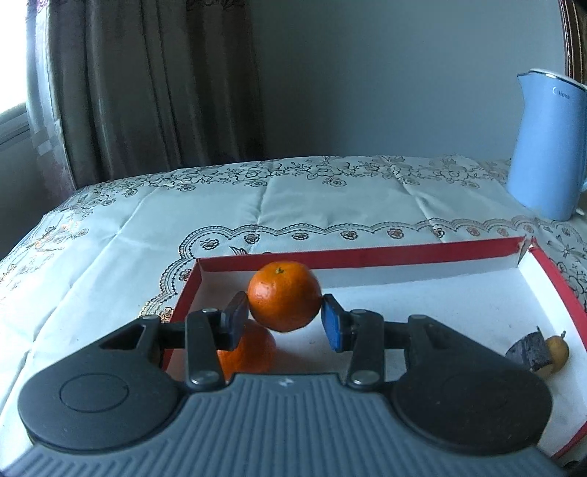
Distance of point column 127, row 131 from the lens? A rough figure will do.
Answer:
~604 millimetres
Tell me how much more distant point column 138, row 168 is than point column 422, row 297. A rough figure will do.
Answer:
~467 millimetres
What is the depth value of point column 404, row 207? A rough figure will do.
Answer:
~326 millimetres
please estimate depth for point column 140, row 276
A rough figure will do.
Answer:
~250 millimetres
